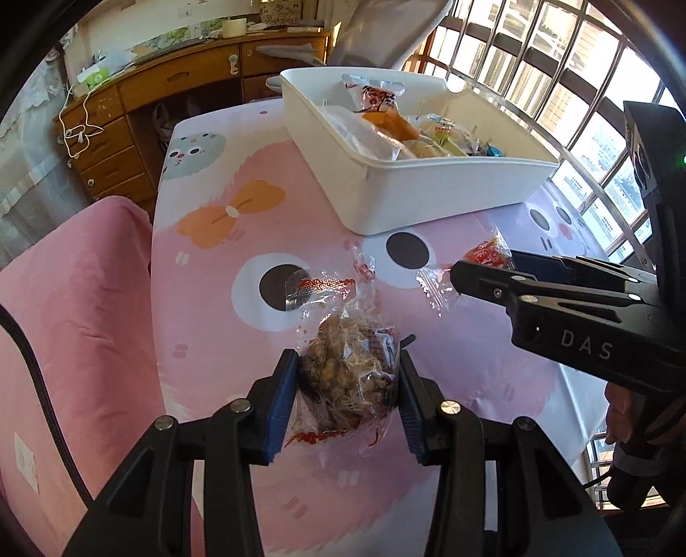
### How much more remote from the camera is the spot at (517, 144) than the spot at (344, 506)? Give it in centimeters. Leave out the unit.
15.7

### Range to the spot at (352, 126)? Give it in centimeters. Leave out the unit.
18.2

### Okay, how far behind the spot at (325, 346) does the spot at (474, 166) sit? Give it in centimeters. Leave out the unit.
7.3

### What depth does the camera see the spot at (503, 411) at? Give it in centimeters. Leave out the unit.
17.3

